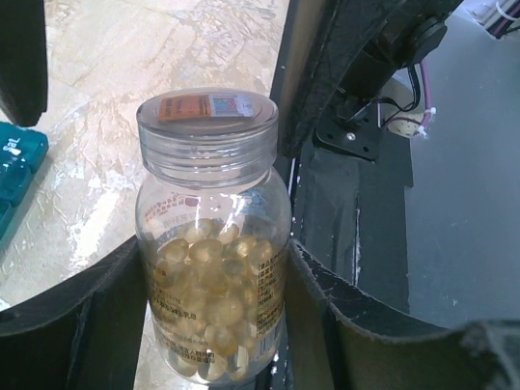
Planning a pinch grasp: is the bottle @ <213, 209> narrower than the 78 millimetres finger gap? Yes or no?
Answer:
yes
How long is the bottle @ <213, 209> from one end to the other? Answer in a sentence.
Answer:
A ruler laid along the bottle @ <213, 209> would read about 101 millimetres.
